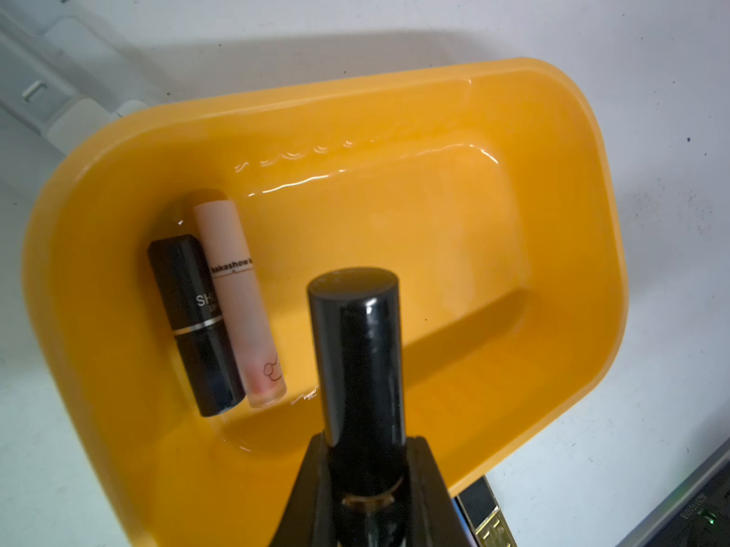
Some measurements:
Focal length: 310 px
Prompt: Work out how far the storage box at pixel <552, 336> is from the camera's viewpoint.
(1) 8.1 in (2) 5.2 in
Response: (1)

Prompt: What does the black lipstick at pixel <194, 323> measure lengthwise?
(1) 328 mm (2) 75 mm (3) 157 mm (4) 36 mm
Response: (2)

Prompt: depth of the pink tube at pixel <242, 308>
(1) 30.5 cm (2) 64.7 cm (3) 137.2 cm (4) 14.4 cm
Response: (4)

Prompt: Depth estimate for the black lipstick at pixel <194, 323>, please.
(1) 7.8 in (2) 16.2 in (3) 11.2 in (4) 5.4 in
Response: (4)

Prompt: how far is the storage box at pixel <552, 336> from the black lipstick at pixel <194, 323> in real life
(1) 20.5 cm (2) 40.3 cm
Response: (1)

